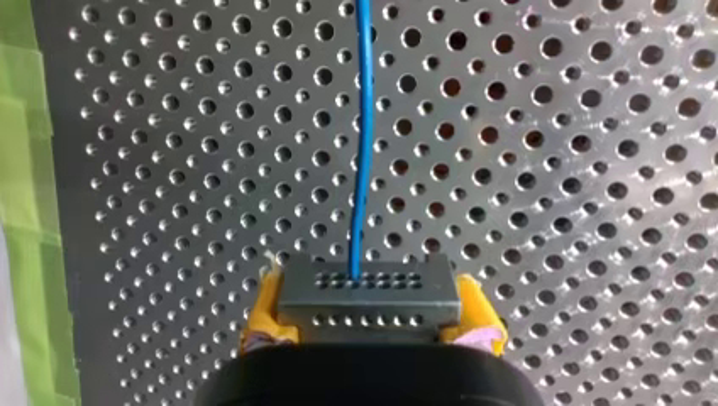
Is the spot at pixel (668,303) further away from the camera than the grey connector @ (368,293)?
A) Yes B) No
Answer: A
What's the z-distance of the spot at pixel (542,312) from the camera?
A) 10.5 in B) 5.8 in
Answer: A
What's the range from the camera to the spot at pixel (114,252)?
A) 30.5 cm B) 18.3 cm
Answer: A
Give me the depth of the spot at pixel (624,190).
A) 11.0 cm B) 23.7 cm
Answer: B
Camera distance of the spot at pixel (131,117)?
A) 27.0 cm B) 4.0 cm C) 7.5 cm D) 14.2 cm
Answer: A
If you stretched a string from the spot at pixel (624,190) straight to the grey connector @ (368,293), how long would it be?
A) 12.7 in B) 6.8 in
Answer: B
